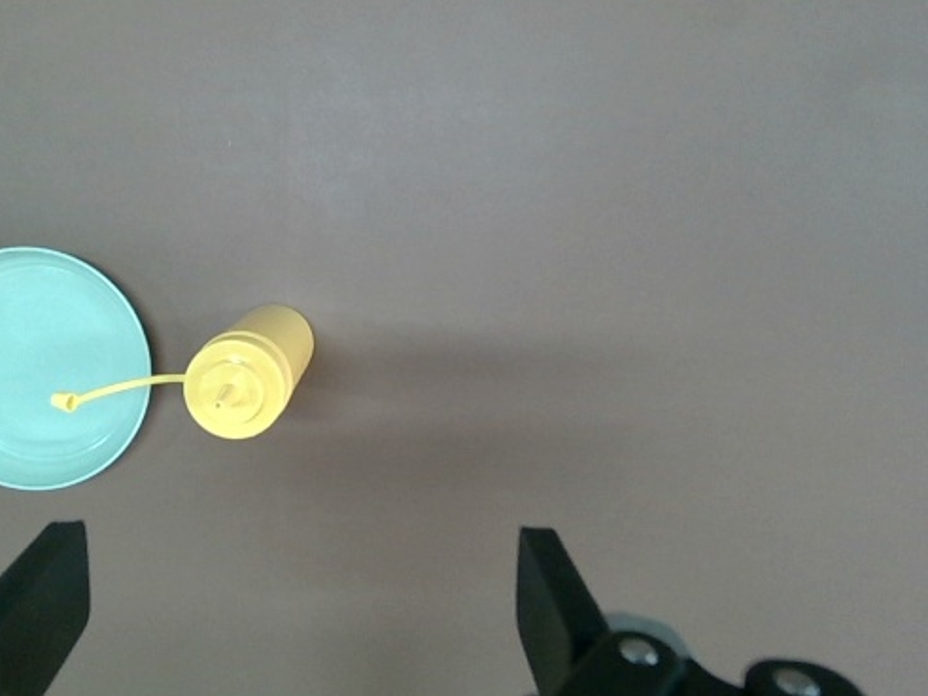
Operator check: the bottle at 244,375 left or right of TCP? Return JSON.
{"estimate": "left"}
Would a 400 millimeters advance of the TCP along its approach vector fall short of the bottle at 244,375? Return JSON.
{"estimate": false}
